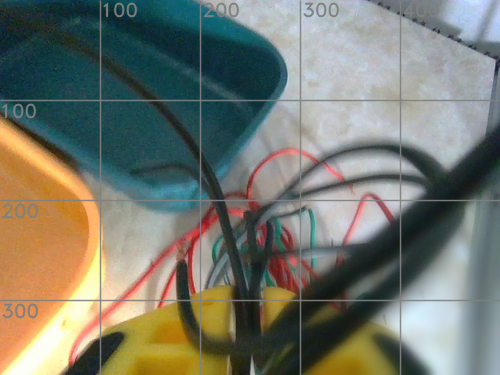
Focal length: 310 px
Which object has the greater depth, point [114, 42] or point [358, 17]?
It's point [358, 17].
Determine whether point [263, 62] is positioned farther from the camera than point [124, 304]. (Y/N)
Y.
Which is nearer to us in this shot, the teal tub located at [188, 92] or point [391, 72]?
Closer: the teal tub located at [188, 92]
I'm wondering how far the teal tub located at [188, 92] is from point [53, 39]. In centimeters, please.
~13 centimeters
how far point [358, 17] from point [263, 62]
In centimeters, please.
Roughly 23 centimeters in a straight line.
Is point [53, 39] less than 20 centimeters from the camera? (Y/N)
N.
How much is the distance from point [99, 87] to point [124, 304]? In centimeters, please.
Somewhere around 19 centimeters.
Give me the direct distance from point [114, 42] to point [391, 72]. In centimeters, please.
Around 30 centimeters.
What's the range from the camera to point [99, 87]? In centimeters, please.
About 27 centimeters.
